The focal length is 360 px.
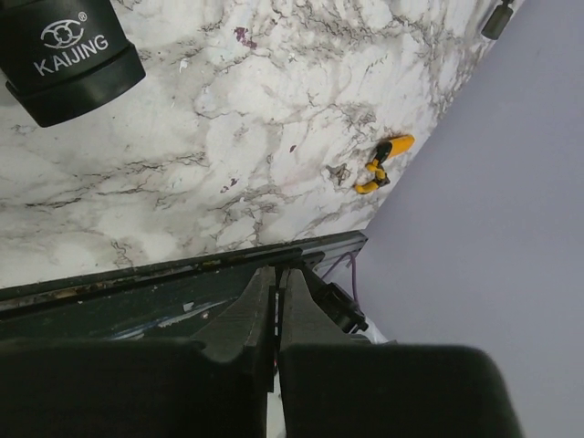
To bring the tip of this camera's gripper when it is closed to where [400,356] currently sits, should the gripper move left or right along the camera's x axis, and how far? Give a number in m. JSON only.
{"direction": "right", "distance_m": 0.016}

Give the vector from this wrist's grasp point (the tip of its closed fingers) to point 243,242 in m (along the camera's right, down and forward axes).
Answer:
(-0.056, 0.004, 0.282)

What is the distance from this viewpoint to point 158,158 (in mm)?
256

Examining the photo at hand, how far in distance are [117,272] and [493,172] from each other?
27.23 inches

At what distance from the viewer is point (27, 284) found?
0.792 feet

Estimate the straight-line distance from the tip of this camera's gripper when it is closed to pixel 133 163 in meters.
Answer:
0.152

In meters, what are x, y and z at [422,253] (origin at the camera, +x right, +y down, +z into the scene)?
(0.279, 0.065, 0.785)

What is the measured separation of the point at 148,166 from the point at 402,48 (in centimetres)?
32.9

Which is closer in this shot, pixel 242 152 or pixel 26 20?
pixel 26 20

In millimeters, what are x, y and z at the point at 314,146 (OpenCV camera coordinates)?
(22, -89, 412)

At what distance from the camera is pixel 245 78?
268mm

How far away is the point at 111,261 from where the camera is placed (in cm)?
28.6

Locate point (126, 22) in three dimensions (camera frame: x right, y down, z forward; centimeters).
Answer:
(-8.8, -10.5, 18.4)

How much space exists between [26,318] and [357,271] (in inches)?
27.58

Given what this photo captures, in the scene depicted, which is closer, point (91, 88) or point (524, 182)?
point (91, 88)

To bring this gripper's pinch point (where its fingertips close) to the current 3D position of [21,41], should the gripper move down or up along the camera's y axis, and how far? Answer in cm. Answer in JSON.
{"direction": "up", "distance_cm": 9.0}

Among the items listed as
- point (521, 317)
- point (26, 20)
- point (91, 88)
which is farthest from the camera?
point (521, 317)

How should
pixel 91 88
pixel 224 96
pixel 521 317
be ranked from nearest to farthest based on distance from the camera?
pixel 91 88
pixel 224 96
pixel 521 317

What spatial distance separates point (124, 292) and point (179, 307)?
0.099 meters

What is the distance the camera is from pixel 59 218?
227 mm

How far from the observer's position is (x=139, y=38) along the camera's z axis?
19.4 centimetres

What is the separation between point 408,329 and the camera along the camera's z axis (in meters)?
0.812

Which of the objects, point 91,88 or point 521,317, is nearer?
point 91,88

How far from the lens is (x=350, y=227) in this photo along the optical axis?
729mm

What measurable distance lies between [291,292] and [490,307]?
2.453 feet

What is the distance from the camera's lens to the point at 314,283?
1.879ft

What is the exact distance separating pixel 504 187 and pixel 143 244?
0.673 m
